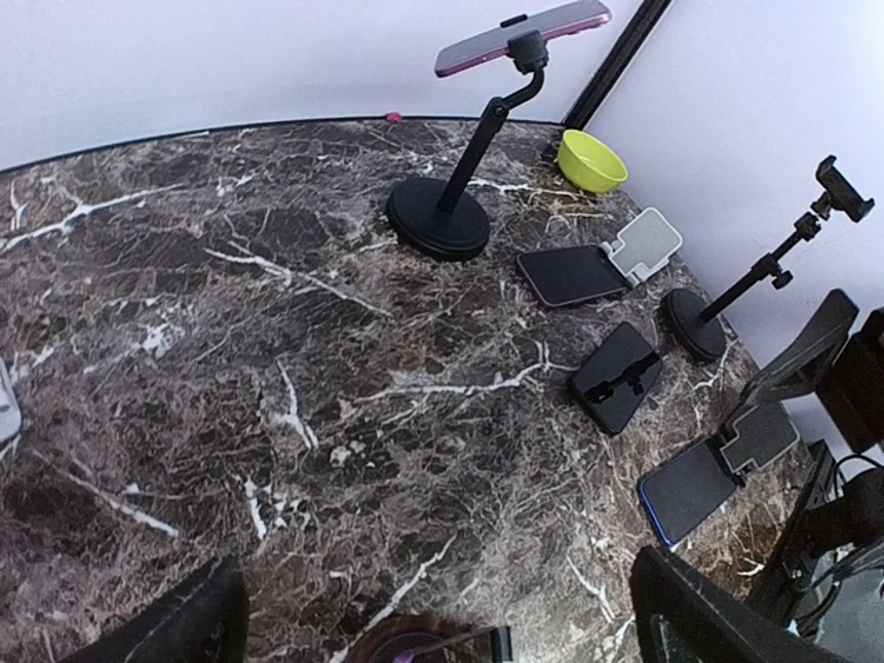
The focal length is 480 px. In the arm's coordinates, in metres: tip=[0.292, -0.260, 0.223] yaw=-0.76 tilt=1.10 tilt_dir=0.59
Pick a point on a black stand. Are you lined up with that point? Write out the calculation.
Black stand: pixel (434, 214)
Where the gripper would land if lowered vertically: (307, 612)
Error right in the image: about 0.076 m
Error up in the image: about 0.360 m
Image right, in the arm's axes = (cos(yaw), sin(yaw)) = (cos(-0.76), sin(-0.76)) = (0.725, -0.689)
Image up, in the arm's axes = (-sin(yaw), cos(yaw)) = (0.689, 0.725)
Move = error right * image right + error up * image up = 0.076 * (0.725, -0.689) + 0.360 * (0.689, 0.725) = (0.303, 0.209) m
New position = tip + move = (0.292, -0.260) + (0.303, 0.209) = (0.595, -0.051) m
Distance to move = sqrt(0.303^2 + 0.209^2) = 0.368 m
Lined up (within 0.02 m)? 0.368 >= 0.02, so no
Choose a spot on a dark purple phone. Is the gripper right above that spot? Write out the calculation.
Dark purple phone: pixel (569, 20)
Where the gripper would land if lowered vertically: (307, 612)
Error right in the image: about 0.094 m
Error up in the image: about 0.351 m
Image right, in the arm's axes = (cos(yaw), sin(yaw)) = (cos(-0.76), sin(-0.76)) = (0.725, -0.689)
Image up, in the arm's axes = (-sin(yaw), cos(yaw)) = (0.689, 0.725)
Move = error right * image right + error up * image up = 0.094 * (0.725, -0.689) + 0.351 * (0.689, 0.725) = (0.310, 0.190) m
New position = tip + move = (0.292, -0.260) + (0.310, 0.190) = (0.602, -0.070) m
Distance to move = sqrt(0.310^2 + 0.190^2) = 0.364 m
Lined up (within 0.02 m)? 0.364 >= 0.02, so no
